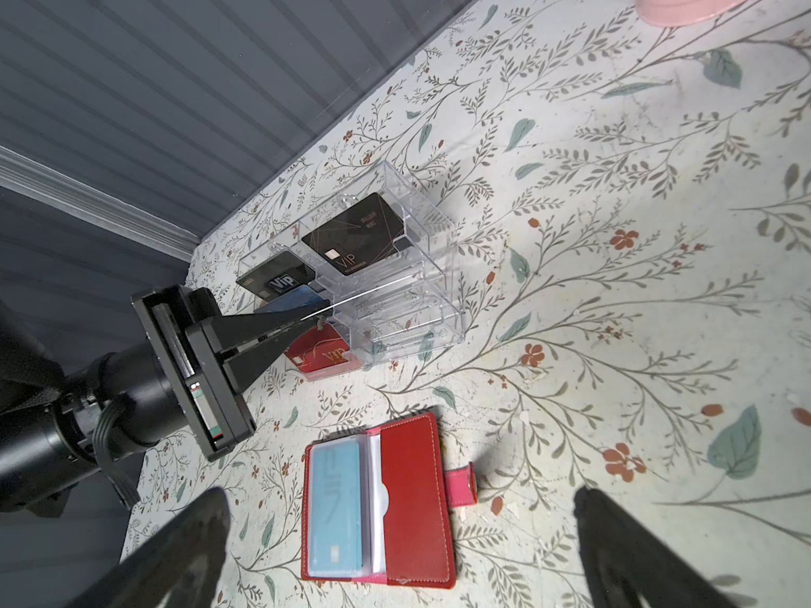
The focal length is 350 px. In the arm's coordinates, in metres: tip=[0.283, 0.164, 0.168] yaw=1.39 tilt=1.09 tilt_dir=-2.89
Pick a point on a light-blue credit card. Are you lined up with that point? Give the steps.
Light-blue credit card: at (335, 507)
Spot straight below the gripper: (570, 501)
Gap right in the image ≈ -0.183 m
Gap up in the image ≈ -0.003 m
Image right, in the arm's axes = (cos(yaw), sin(yaw)) = (cos(1.39), sin(1.39)) = (0.180, 0.984)
Image up, in the arm's axes = (-sin(yaw), cos(yaw)) = (-0.984, 0.180)
Move = gap right × image right + gap up × image up = -0.183 × (0.180, 0.984) + (-0.003) × (-0.984, 0.180) = (-0.030, -0.181) m
New position = tip + move = (0.283, 0.164) + (-0.030, -0.181) = (0.253, -0.017) m
Distance to move = √((-0.030)² + (-0.181)²) = 0.183 m
Lined up (within 0.02 m)? 0.183 ≥ 0.02, so no
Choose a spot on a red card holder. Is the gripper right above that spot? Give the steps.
Red card holder: at (415, 490)
Spot straight below the gripper: (570, 501)
Gap right in the image ≈ -0.106 m
Gap up in the image ≈ 0.007 m
Image right, in the arm's axes = (cos(yaw), sin(yaw)) = (cos(1.39), sin(1.39)) = (0.180, 0.984)
Image up, in the arm's axes = (-sin(yaw), cos(yaw)) = (-0.984, 0.180)
Move = gap right × image right + gap up × image up = -0.106 × (0.180, 0.984) + 0.007 × (-0.984, 0.180) = (-0.026, -0.103) m
New position = tip + move = (0.283, 0.164) + (-0.026, -0.103) = (0.257, 0.061) m
Distance to move = √((-0.026)² + (-0.103)²) = 0.106 m
Lined up (within 0.02 m)? 0.106 ≥ 0.02, so no
